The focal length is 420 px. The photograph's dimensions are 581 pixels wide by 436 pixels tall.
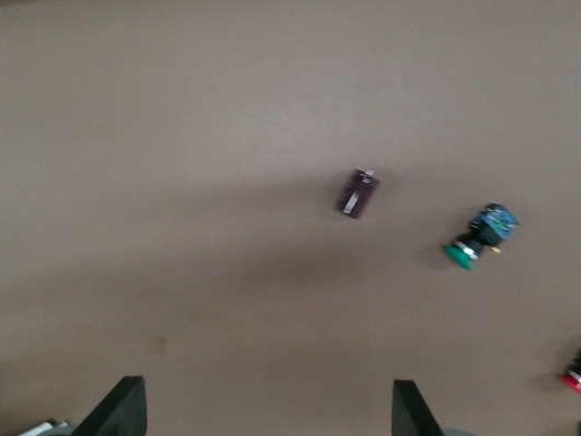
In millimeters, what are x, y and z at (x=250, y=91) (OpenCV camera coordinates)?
(-45, -142, 482)

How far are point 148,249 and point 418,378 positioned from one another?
14.92 inches

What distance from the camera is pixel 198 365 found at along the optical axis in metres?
0.540

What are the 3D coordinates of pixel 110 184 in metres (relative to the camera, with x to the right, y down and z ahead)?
(-0.215, -0.040, 0.507)

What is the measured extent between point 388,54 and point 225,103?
190mm

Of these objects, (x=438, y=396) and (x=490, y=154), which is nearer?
(x=490, y=154)

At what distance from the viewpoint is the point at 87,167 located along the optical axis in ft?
1.659

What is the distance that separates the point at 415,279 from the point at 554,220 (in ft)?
0.582

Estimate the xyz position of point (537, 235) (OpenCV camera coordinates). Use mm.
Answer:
(295, 21, 491)

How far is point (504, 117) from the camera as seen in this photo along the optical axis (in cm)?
47.2

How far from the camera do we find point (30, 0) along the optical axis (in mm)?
479

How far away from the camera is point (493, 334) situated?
0.514 m

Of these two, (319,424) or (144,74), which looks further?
(319,424)

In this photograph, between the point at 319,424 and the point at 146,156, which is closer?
the point at 146,156

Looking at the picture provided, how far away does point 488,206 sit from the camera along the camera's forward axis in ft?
1.591

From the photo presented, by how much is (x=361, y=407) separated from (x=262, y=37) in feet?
1.538

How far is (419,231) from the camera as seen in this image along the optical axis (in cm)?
49.8

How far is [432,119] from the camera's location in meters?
0.476

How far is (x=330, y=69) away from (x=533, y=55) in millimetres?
224

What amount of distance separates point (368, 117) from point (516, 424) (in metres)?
0.442

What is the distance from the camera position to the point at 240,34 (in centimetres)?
47.3
